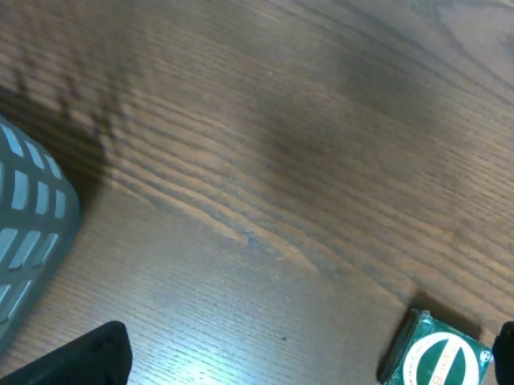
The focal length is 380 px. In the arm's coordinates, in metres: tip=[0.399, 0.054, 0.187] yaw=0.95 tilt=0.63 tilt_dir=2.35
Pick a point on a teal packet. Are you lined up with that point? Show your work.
Teal packet: at (431, 373)
Where the gripper would land if it went straight down: (276, 296)
Offset right in the image ≈ 0.110 m
Offset up in the image ≈ -0.052 m
Image right, in the arm's axes = (cos(yaw), sin(yaw)) = (cos(0.95), sin(0.95)) = (0.582, 0.813)
Image up, in the arm's axes = (-sin(yaw), cos(yaw)) = (-0.813, 0.582)
Move = offset right × image right + offset up × image up = 0.110 × (0.582, 0.813) + (-0.052) × (-0.813, 0.582) = (0.106, 0.059) m
New position = tip + move = (0.399, 0.054) + (0.106, 0.059) = (0.505, 0.113) m
Distance to move = √(0.106² + 0.059²) = 0.121 m
Lined up (within 0.02 m)? 0.121 ≥ 0.02, so no
